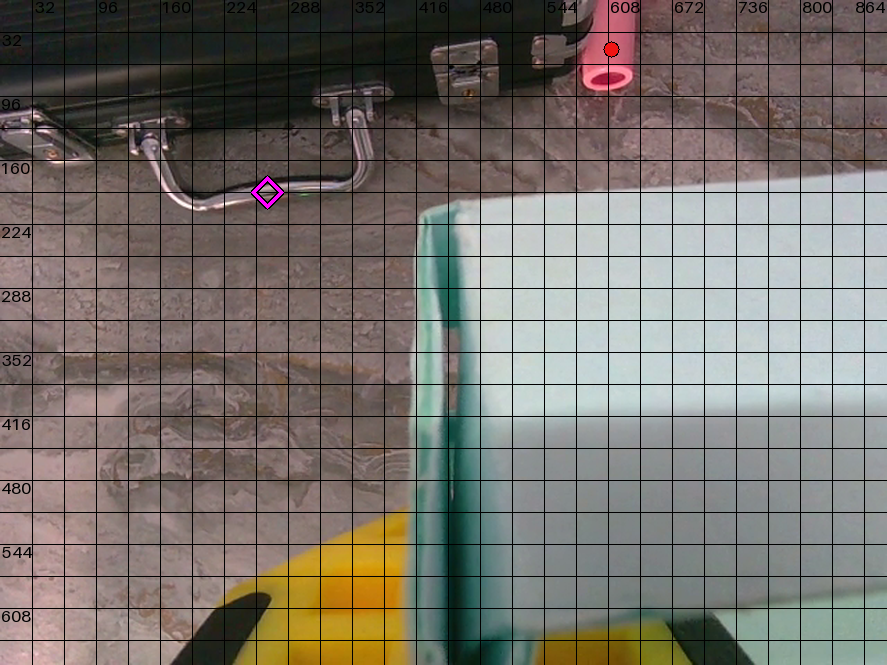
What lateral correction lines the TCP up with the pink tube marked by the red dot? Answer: right by 6.7 centimeters
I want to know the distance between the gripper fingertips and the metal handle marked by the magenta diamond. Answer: around 21.2 centimeters
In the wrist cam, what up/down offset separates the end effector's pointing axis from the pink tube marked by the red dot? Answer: up by 8.2 centimeters
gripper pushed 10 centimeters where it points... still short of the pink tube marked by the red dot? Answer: yes
